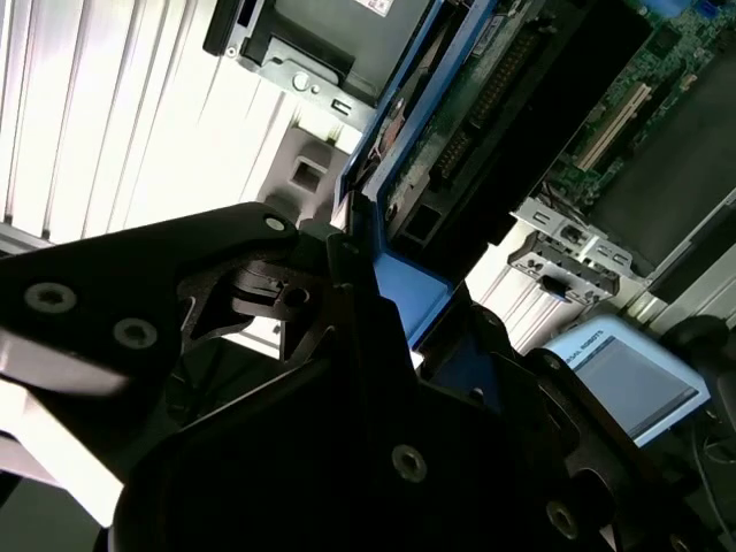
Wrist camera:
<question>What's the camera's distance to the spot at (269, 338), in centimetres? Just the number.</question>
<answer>56.8</answer>
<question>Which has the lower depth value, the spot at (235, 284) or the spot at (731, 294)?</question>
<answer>spot at (235, 284)</answer>
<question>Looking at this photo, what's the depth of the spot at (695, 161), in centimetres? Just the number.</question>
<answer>34.6</answer>
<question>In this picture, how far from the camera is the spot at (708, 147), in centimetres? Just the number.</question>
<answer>33.9</answer>
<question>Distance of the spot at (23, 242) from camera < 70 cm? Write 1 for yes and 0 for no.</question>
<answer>1</answer>
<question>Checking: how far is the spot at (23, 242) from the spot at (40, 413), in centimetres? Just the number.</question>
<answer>55.5</answer>
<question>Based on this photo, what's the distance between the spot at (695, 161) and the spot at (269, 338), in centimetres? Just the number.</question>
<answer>46.6</answer>
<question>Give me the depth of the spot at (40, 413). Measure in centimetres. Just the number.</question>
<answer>6.4</answer>
